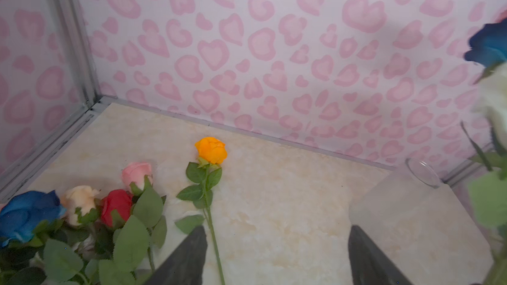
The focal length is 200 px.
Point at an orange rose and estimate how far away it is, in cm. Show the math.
Position in the image: (209, 146)
Edge pixels: (197, 141), (225, 158)
Span in pixels = √((225 - 197)² + (158 - 141)²) = 33 px
Real span ≈ 7.3 cm
Depth = focal length · real span / span in pixels = 200 · 7.3 / 33 = 44.2 cm
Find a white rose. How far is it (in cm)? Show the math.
Position in the image: (80, 196)
Edge pixels: (67, 191), (88, 212)
Span in pixels = √((88 - 67)² + (212 - 191)²) = 30 px
Real span ≈ 4.4 cm
Depth = focal length · real span / span in pixels = 200 · 4.4 / 30 = 29.3 cm
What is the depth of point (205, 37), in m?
0.47
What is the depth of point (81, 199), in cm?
31.1
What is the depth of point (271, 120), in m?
0.61
